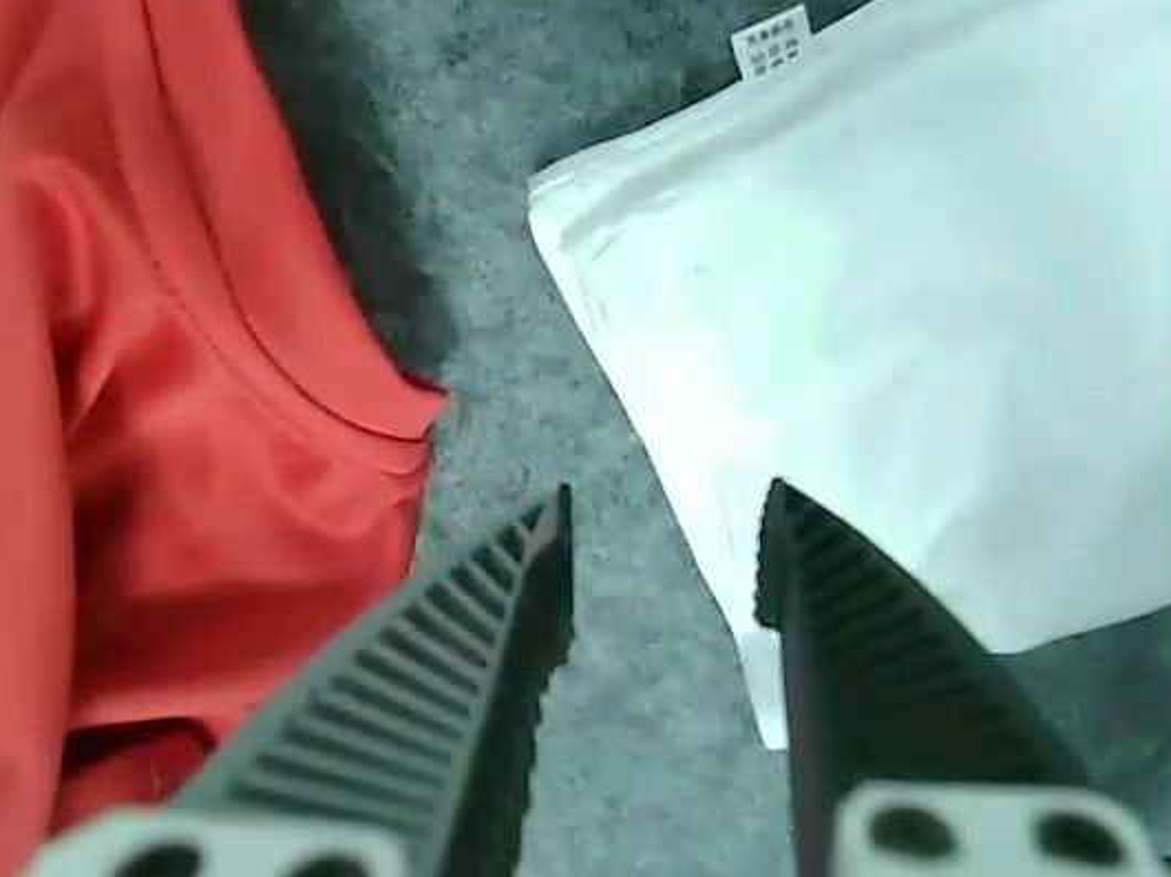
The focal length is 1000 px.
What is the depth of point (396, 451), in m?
0.17
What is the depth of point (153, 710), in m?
0.17
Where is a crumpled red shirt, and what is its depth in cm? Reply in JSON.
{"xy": [135, 374], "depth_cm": 15.0}
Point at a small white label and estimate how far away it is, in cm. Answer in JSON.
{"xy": [774, 40], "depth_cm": 16.6}
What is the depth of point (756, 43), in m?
0.17
